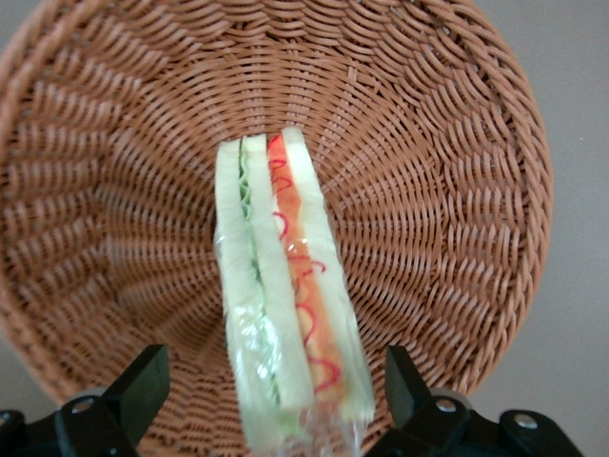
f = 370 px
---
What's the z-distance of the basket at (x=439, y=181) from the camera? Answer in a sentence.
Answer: In camera coordinates, the basket at (x=439, y=181) has a depth of 0.230 m.
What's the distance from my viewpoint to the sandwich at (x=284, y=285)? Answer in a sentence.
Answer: Along the camera's viewing axis, the sandwich at (x=284, y=285) is 0.151 m out.
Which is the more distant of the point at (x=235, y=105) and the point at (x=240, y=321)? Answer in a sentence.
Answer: Of the point at (x=235, y=105) and the point at (x=240, y=321), the more remote from the camera is the point at (x=235, y=105).
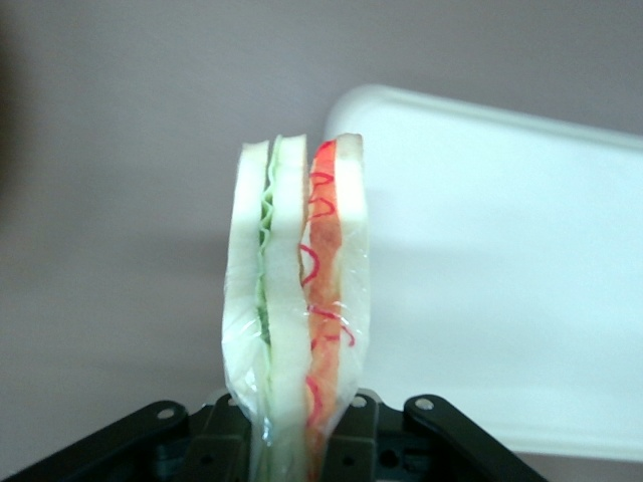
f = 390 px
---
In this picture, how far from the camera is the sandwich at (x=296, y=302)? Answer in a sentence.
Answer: Seen from the camera, the sandwich at (x=296, y=302) lies at a depth of 0.122 m.
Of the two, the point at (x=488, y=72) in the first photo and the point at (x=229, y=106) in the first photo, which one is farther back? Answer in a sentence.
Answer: Measured from the camera, the farther of the point at (x=488, y=72) in the first photo and the point at (x=229, y=106) in the first photo is the point at (x=229, y=106) in the first photo.
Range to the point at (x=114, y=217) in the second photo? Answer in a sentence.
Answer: In camera coordinates, the point at (x=114, y=217) in the second photo has a depth of 0.273 m.
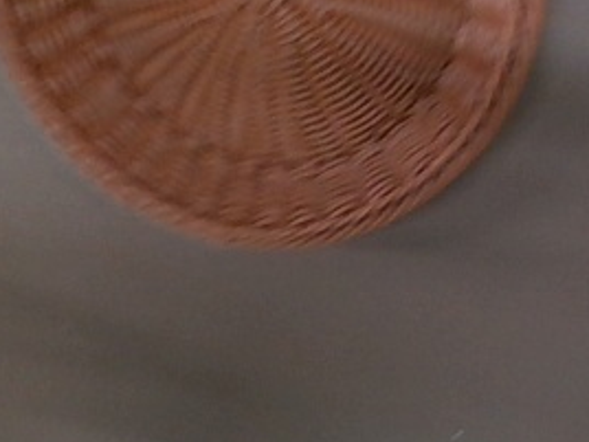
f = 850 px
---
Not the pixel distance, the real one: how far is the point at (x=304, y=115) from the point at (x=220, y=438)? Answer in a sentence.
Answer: The actual distance between the point at (x=304, y=115) and the point at (x=220, y=438) is close to 0.246 m.
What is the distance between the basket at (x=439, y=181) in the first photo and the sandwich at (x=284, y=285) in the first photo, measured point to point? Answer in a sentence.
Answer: The distance of the basket at (x=439, y=181) in the first photo from the sandwich at (x=284, y=285) in the first photo is about 0.132 m.
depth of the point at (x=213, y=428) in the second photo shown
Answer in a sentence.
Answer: From where the picture was taken, the point at (x=213, y=428) in the second photo shown is about 0.102 m away.
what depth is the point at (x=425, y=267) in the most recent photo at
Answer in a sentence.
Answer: In camera coordinates, the point at (x=425, y=267) in the most recent photo has a depth of 0.517 m.
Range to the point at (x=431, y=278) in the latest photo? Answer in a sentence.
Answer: From where the picture was taken, the point at (x=431, y=278) in the latest photo is about 0.518 m away.
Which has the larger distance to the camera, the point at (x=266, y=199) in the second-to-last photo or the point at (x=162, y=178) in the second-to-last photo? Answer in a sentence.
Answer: Of the point at (x=266, y=199) in the second-to-last photo and the point at (x=162, y=178) in the second-to-last photo, the more distant from the viewpoint is the point at (x=162, y=178) in the second-to-last photo.
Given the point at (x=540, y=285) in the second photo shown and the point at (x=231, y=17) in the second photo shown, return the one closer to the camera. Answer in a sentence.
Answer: Comparing how far the point at (x=540, y=285) in the second photo shown and the point at (x=231, y=17) in the second photo shown are from the camera, the nearer is the point at (x=231, y=17) in the second photo shown.
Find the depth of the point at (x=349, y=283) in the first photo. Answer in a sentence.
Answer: From where the picture was taken, the point at (x=349, y=283) in the first photo is about 0.241 m away.
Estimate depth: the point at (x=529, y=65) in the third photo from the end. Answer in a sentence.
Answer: The depth of the point at (x=529, y=65) in the third photo from the end is 0.224 m.
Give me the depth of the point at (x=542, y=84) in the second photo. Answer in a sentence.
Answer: The estimated depth of the point at (x=542, y=84) in the second photo from the camera is 0.284 m.
